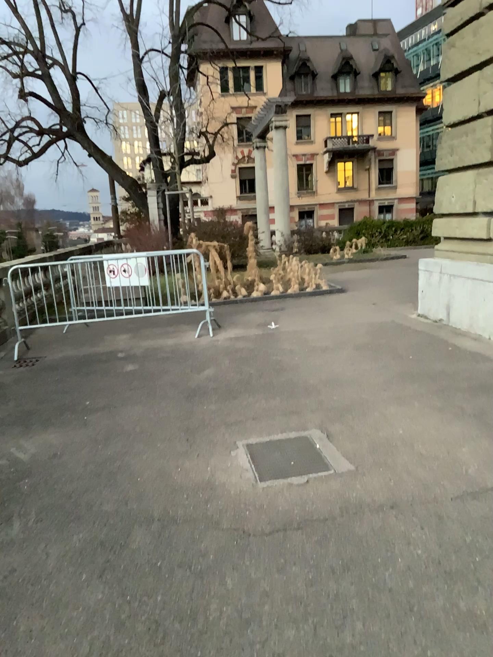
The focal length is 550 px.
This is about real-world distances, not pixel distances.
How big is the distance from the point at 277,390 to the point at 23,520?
232 cm

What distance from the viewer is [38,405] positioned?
4773 millimetres

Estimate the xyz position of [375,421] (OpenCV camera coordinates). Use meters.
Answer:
(0.89, 0.68, 3.74)

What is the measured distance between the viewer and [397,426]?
3.60 meters

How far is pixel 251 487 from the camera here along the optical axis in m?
2.97

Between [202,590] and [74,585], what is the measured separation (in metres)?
0.56

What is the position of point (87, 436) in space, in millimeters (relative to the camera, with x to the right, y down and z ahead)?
(-1144, 833, 3945)

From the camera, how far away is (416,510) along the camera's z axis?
2.58m

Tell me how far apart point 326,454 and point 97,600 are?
5.20 feet

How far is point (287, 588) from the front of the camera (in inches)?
84.0

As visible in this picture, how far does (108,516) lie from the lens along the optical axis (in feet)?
9.25

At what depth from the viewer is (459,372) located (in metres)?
4.62

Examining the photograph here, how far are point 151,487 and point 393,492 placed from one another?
51.9 inches

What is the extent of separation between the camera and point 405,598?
2023mm

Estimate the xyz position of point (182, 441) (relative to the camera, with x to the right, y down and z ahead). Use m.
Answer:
(-0.43, 0.82, 3.70)

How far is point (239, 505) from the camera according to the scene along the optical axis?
2793mm

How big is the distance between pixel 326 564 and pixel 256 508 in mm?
573
